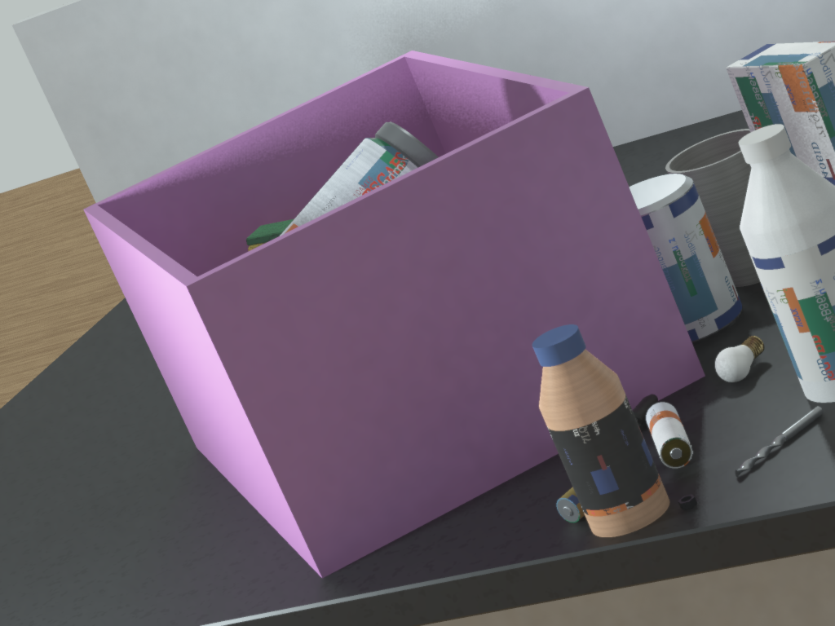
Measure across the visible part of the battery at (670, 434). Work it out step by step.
Physical size ≈ 2.0 cm
Edges: (654, 441), (684, 429)
Size in the image = √((684 − 654)² + (441 − 429)²) = 32 px
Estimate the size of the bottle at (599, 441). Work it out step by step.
Physical size ≈ 13.2 cm
Edges: (552, 329), (636, 529)
Size in the image = √((636 − 552)² + (529 − 329)²) = 217 px
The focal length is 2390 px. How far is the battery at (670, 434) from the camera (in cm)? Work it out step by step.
Depth = focal length × physical size ÷ size in the image = 2390 × 2.0 ÷ 32 = 149.4 cm
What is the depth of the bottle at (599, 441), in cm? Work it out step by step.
Depth = focal length × physical size ÷ size in the image = 2390 × 13.2 ÷ 217 = 145.4 cm
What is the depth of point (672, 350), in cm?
163.7
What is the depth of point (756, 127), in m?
1.662
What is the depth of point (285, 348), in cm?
155.5
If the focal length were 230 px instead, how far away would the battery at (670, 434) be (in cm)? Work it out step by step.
Depth = focal length × physical size ÷ size in the image = 230 × 2.0 ÷ 32 = 14.4 cm
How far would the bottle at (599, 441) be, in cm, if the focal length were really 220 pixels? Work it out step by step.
Depth = focal length × physical size ÷ size in the image = 220 × 13.2 ÷ 217 = 13.4 cm
